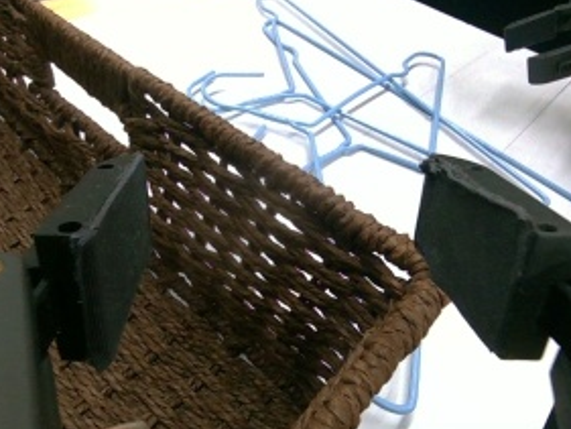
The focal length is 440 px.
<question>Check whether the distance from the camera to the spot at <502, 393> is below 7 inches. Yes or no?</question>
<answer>No.</answer>
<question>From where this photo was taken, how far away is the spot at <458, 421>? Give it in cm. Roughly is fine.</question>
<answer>About 22 centimetres.</answer>
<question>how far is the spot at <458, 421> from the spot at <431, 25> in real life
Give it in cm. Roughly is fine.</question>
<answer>About 49 centimetres.</answer>
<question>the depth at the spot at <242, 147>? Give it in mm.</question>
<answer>About 158 millimetres.</answer>
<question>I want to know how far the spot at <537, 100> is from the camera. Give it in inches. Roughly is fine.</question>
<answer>About 19 inches.</answer>
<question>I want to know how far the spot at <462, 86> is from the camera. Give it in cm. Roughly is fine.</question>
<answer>About 47 centimetres.</answer>
